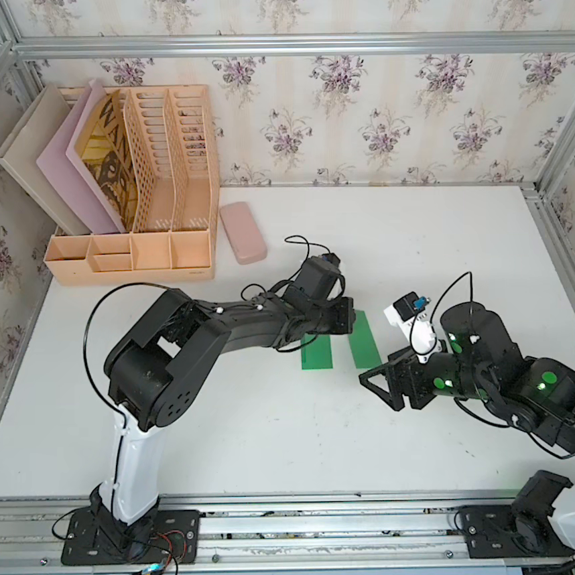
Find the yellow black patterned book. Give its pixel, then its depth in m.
(104, 147), 1.000 m
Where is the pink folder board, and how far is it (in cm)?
(61, 154), 86.9 cm
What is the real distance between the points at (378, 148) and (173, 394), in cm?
85.3
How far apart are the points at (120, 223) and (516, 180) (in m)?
0.987
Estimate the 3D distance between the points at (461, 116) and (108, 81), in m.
0.796
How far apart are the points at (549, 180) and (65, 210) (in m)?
1.136
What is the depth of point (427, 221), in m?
1.155
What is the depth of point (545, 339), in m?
0.999
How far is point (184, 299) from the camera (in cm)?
56.5
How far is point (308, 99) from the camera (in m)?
1.099
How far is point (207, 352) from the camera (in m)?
0.521
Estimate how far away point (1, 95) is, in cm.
97.4
